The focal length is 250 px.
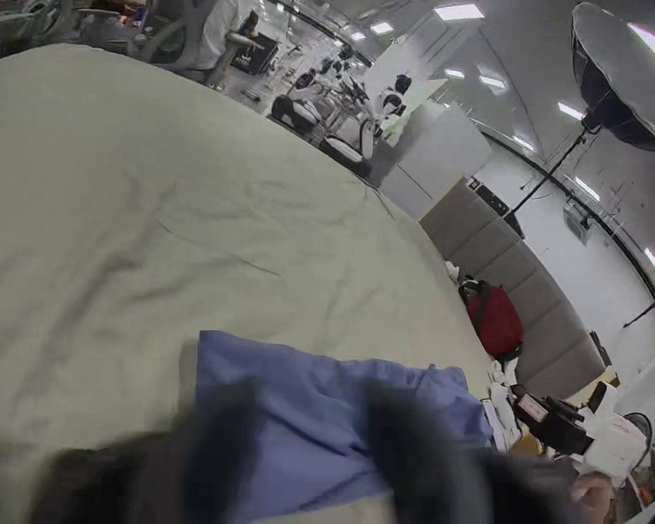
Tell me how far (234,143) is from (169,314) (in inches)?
17.58

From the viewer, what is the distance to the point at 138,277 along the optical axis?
17.0 centimetres

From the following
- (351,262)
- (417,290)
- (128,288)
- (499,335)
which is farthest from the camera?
(499,335)

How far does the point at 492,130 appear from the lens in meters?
6.092

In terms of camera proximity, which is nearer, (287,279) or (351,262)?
(287,279)

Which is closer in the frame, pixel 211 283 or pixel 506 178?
pixel 211 283

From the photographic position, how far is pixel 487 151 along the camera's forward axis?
2913mm

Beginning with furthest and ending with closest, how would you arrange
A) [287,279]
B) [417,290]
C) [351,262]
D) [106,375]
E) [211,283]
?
[417,290], [351,262], [287,279], [211,283], [106,375]

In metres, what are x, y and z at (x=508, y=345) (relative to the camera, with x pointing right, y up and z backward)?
(0.623, -0.274, -0.674)

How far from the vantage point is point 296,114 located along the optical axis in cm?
321.7

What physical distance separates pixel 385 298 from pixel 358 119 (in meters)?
3.216

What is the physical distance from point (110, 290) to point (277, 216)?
0.277 metres

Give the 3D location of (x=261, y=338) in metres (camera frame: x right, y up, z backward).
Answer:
(-0.061, -0.071, -0.219)

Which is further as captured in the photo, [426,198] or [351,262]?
[426,198]

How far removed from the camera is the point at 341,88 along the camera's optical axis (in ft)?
10.025

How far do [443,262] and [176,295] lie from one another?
112.1cm

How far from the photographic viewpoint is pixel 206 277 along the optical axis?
8.76 inches

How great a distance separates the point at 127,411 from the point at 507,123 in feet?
30.878

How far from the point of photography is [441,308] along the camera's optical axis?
64.0cm

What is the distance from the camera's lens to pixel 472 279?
900 millimetres

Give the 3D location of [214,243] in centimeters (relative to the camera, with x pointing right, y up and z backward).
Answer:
(-12.6, 2.1, -25.7)

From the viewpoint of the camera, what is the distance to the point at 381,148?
363.4 centimetres
